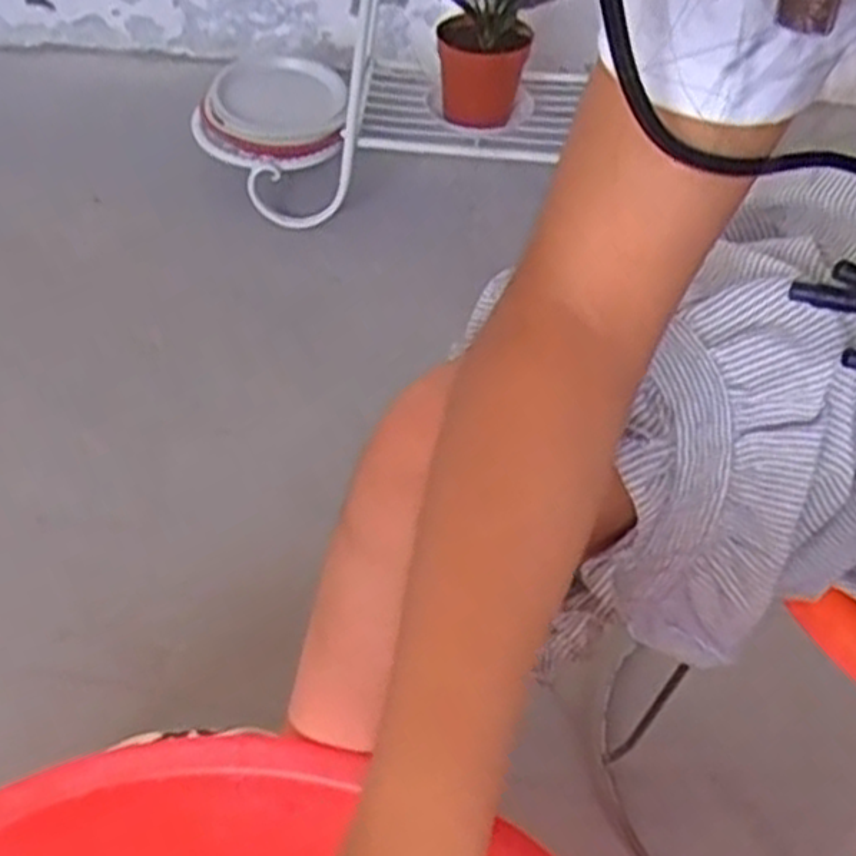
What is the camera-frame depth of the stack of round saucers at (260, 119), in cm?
124.0
